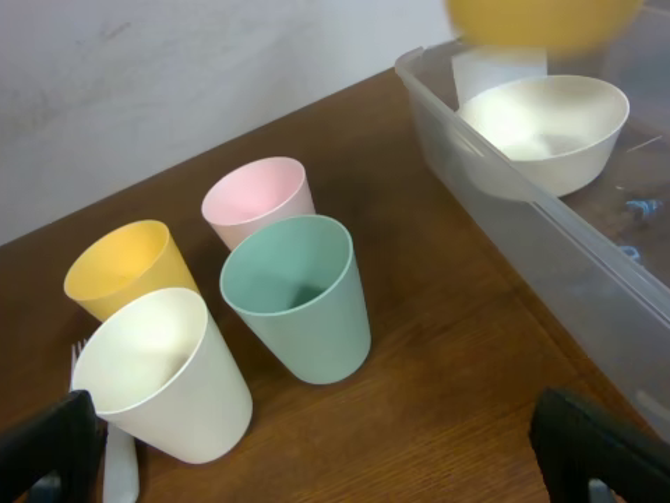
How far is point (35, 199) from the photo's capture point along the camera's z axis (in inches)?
22.34

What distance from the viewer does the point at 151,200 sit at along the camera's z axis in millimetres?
546

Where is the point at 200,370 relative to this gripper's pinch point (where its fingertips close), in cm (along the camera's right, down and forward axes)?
(-6.3, 2.5, 12.6)

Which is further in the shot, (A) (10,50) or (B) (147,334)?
(A) (10,50)

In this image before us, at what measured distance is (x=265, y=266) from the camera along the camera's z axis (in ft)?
0.937

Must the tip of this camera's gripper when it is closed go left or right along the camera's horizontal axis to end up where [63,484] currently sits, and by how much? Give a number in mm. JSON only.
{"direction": "left", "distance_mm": 46}

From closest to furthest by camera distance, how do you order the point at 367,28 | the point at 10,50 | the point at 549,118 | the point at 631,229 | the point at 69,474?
the point at 69,474, the point at 631,229, the point at 549,118, the point at 10,50, the point at 367,28

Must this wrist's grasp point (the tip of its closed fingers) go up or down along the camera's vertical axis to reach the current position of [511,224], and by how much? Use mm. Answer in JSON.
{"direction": "up", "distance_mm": 49}

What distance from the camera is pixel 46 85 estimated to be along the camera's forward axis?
1.645 feet

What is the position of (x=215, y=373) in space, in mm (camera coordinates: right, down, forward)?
(-62, 63, 233)

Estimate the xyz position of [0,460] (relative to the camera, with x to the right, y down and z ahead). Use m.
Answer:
(-0.050, 0.031, 0.065)

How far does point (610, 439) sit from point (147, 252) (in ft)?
1.056

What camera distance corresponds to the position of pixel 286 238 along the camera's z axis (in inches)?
11.08

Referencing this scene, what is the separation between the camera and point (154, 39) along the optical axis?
1.673 ft

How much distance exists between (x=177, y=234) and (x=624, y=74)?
1.419ft

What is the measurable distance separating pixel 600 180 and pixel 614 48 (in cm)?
12.8

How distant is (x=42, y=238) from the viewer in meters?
0.567

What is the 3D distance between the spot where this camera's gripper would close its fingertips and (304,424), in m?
0.184

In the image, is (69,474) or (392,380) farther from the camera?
(392,380)

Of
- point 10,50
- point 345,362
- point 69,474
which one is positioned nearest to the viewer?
point 69,474

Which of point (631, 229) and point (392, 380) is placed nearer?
point (392, 380)

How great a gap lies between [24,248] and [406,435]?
0.546m

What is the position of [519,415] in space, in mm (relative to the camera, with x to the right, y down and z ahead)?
(94, 84, 232)

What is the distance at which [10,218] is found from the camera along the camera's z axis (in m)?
0.571

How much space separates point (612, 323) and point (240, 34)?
502mm

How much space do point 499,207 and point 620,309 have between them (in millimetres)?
99

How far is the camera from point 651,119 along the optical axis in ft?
1.203
